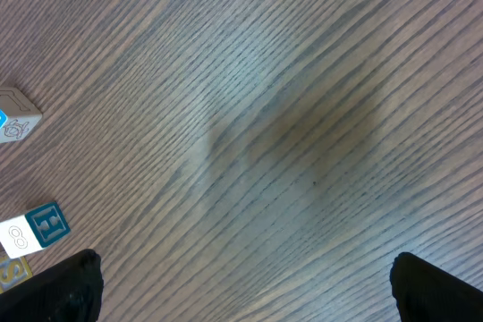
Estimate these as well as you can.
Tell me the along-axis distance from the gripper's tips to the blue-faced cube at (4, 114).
Roughly 125 mm.

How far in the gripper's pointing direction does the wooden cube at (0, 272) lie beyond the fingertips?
Roughly 106 mm.

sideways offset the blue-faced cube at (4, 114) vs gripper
Left 177 mm.

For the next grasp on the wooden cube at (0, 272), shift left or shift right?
Left.

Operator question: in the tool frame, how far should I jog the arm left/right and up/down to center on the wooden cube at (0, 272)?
Left 212 mm / down 114 mm.

